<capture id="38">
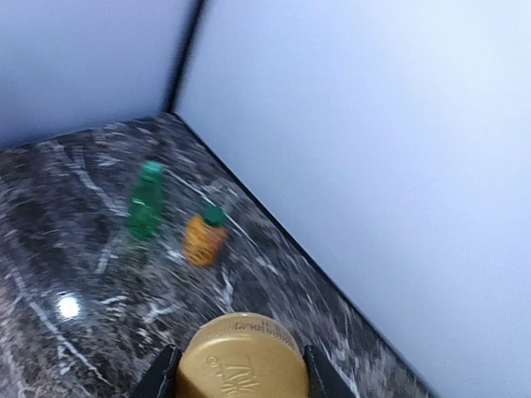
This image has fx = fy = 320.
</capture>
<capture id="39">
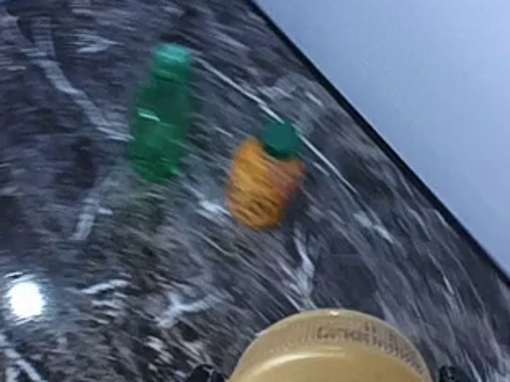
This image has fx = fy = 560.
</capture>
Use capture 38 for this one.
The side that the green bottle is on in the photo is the left.
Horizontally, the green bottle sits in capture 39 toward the left.
